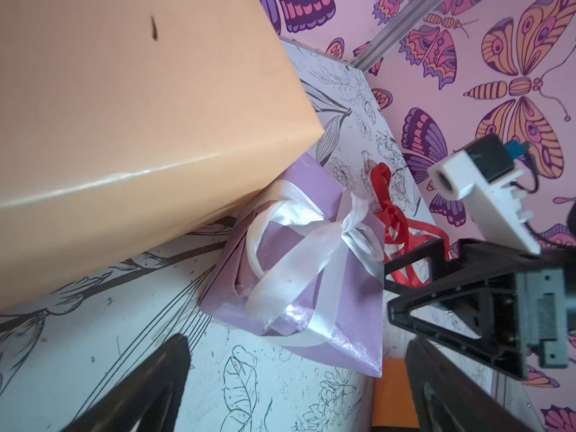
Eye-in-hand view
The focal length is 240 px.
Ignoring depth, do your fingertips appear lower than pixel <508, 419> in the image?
No.
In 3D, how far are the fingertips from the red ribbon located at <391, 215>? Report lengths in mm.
364 millimeters in a straight line.
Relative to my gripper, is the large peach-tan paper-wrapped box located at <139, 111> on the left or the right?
Left, I think.
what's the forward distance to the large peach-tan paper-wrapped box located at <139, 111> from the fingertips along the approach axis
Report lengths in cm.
1.7 centimeters more.
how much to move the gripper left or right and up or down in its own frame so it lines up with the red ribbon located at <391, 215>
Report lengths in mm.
Shift 159 millimeters right and 106 millimeters down.
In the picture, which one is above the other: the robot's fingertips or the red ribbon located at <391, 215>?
The red ribbon located at <391, 215> appears above the robot's fingertips in the picture.
